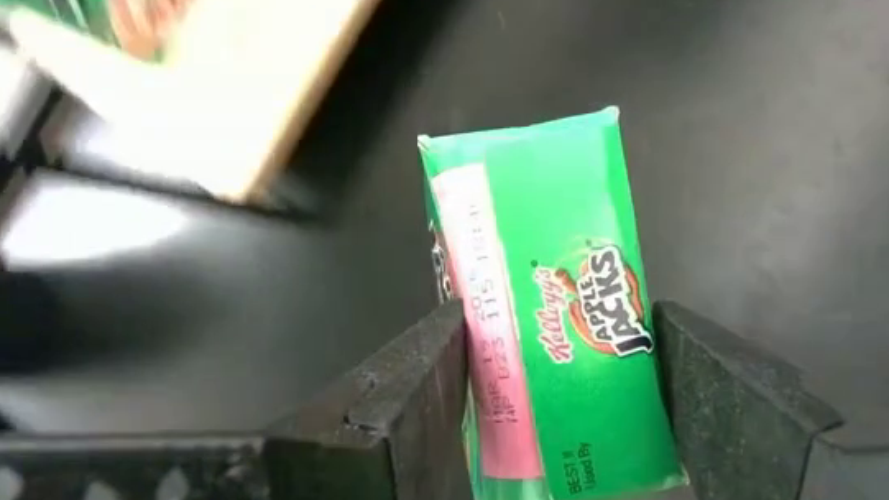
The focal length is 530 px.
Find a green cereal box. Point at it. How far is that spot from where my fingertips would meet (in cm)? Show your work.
Where the fingertips would meet: at (563, 323), depth ≈ 11.0 cm
Green cereal box: at (536, 252), depth ≈ 9.5 cm
Forward = object depth - fingertip depth = 9.5 - 11.0 = -1.5 cm
Right of the fingertips ≈ -0.6 cm
Down from the fingertips ≈ -1.5 cm
Distance = sqrt(forward^2 + right^2 + down^2) = sqrt((-1.5)^2 + (-0.6)^2 + (-1.5)^2) = 2.2 cm
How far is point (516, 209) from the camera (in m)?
0.096
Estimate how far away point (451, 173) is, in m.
0.098
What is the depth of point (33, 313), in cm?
32.9
